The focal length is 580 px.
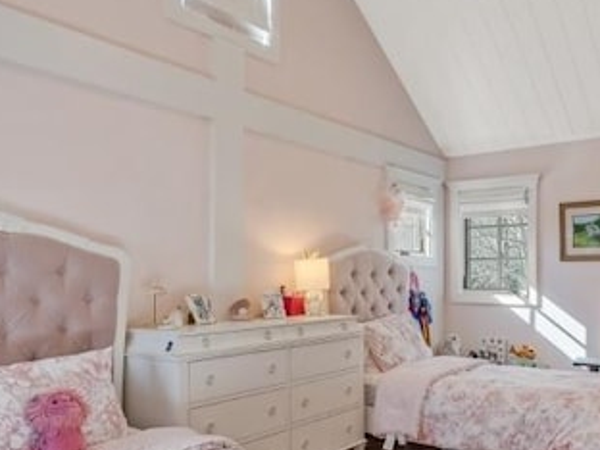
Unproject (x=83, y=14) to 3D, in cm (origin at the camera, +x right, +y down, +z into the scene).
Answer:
(-104, -103, 316)

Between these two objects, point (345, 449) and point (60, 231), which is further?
point (345, 449)

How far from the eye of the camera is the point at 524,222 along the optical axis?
5314 mm

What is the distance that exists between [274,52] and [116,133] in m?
1.36

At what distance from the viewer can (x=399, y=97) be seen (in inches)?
209

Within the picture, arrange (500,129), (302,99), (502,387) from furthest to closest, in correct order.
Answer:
1. (500,129)
2. (302,99)
3. (502,387)

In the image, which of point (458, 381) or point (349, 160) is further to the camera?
point (349, 160)

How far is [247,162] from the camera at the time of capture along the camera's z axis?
154 inches

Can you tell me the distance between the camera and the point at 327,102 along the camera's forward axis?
15.0 ft

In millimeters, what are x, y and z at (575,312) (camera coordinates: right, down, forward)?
(2484, 782, 4857)

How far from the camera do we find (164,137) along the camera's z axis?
3.45 meters

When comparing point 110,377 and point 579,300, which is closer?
point 110,377

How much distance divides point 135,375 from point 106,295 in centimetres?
43

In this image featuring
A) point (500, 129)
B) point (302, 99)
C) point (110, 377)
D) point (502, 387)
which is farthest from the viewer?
point (500, 129)

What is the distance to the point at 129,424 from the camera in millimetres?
3011

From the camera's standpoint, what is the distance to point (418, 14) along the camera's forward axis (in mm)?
4725

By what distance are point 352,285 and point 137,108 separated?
2067 mm

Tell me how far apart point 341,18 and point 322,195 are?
1451 millimetres

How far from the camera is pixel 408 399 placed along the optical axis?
3659mm

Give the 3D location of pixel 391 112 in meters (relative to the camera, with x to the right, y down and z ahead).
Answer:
(0.84, -1.00, 5.20)

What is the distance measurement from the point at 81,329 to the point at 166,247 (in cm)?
72

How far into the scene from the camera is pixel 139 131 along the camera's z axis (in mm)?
3340

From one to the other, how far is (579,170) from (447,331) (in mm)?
2014
